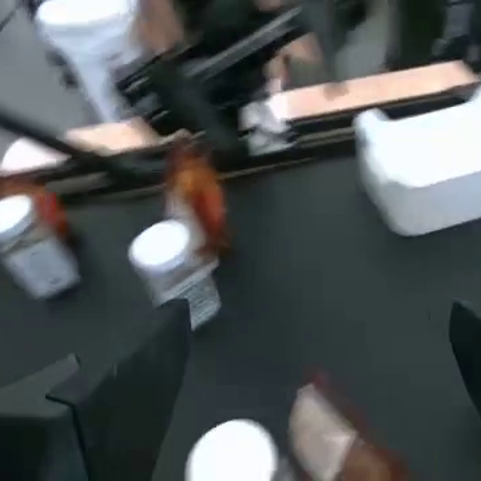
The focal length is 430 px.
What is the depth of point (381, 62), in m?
2.40
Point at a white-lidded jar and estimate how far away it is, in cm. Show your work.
Pixel: (38, 259)
Edges: (4, 265), (51, 231)
Apparent span = √((51 - 4)² + (265 - 231)²) = 58 px
Actual span ≈ 5.4 cm
Depth = focal length · actual span / apparent span = 430 · 5.4 / 58 = 40.0 cm
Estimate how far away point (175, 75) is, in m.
0.27
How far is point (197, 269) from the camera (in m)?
0.37
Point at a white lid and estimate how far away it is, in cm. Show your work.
Pixel: (234, 454)
Edges: (193, 450), (274, 450)
Apparent span = 274 - 193 = 81 px
Actual span ≈ 4.6 cm
Depth = focal length · actual span / apparent span = 430 · 4.6 / 81 = 24.4 cm
